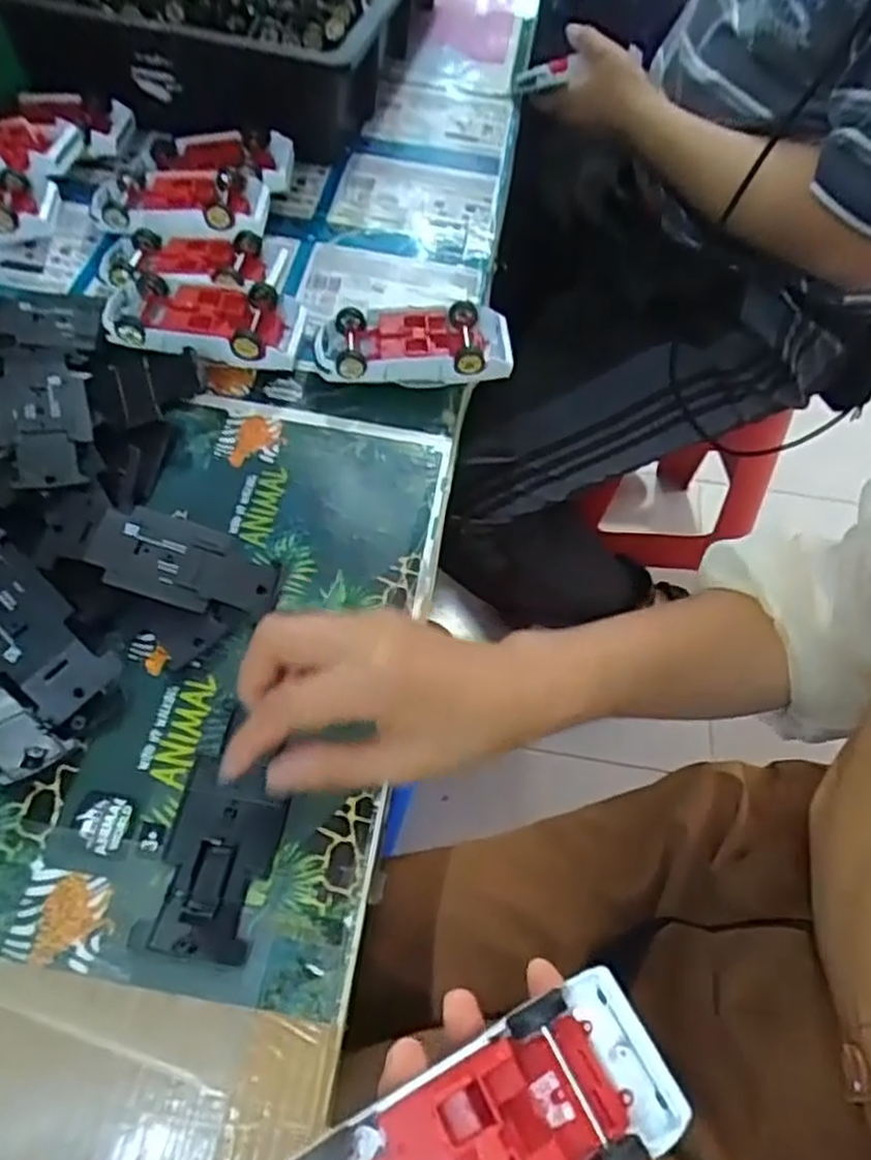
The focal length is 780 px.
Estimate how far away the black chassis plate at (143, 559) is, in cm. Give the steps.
Opposite edges: (43, 518), (277, 592)
Real span ≈ 13.0 cm
Apparent span = √((277 - 43)² + (592 - 518)²) = 245 px
Depth = focal length · real span / apparent span = 780 · 13.0 / 245 = 41.4 cm
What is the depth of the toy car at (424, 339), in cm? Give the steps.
Opposite edges: (312, 350), (510, 341)
Real span ≈ 13.4 cm
Apparent span = √((510 - 312)² + (350 - 341)²) = 198 px
Depth = focal length · real span / apparent span = 780 · 13.4 / 198 = 52.8 cm
